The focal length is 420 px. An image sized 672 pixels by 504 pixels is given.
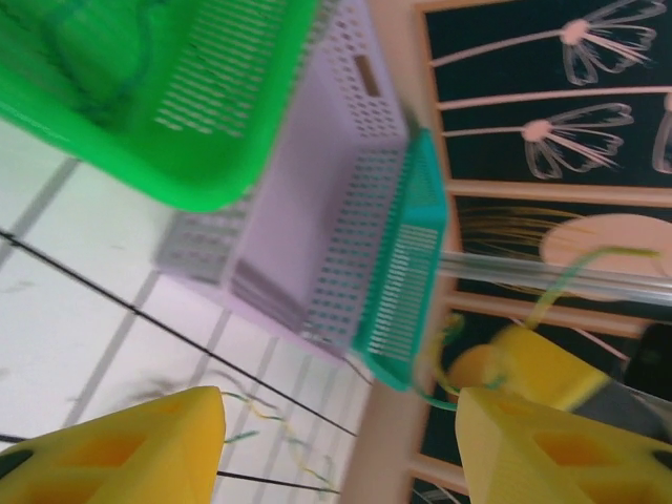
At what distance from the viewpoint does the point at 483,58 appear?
20.45 inches

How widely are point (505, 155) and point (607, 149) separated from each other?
13.5 centimetres

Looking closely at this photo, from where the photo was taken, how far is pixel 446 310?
0.92 meters

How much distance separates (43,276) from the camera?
0.831 feet

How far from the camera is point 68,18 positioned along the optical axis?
244 mm

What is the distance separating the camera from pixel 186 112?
28.8cm

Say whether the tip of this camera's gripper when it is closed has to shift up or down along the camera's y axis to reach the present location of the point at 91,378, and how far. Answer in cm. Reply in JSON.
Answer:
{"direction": "down", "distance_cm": 5.3}

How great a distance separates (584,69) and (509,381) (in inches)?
18.43

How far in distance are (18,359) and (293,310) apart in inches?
12.00

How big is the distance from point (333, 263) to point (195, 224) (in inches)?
9.81

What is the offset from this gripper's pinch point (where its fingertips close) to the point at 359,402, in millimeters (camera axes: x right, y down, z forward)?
(47, 247, 692)

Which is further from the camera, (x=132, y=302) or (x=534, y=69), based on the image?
(x=534, y=69)

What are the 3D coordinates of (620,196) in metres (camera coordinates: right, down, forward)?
(0.447, -0.090, 0.643)

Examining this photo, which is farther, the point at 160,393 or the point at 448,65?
the point at 448,65

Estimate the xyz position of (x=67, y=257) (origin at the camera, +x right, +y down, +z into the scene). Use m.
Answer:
(-0.171, 0.002, 0.265)

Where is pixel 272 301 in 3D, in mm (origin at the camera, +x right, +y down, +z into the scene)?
(-70, 54, 475)

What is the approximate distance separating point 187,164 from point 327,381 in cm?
46.6

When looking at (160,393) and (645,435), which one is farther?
(160,393)

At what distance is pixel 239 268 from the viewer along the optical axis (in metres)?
0.42

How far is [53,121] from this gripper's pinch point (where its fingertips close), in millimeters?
152

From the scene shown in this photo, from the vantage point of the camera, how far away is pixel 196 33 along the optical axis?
304 millimetres

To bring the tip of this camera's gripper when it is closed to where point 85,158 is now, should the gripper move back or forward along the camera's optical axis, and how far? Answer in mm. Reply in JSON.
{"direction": "forward", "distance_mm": 80}

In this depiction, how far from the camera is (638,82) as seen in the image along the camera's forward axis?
483 mm

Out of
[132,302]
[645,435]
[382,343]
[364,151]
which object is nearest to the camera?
[645,435]

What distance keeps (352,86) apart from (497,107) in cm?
21.3

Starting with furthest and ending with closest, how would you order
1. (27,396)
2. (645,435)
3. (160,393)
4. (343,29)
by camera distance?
(343,29)
(160,393)
(27,396)
(645,435)

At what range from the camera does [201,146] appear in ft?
0.90
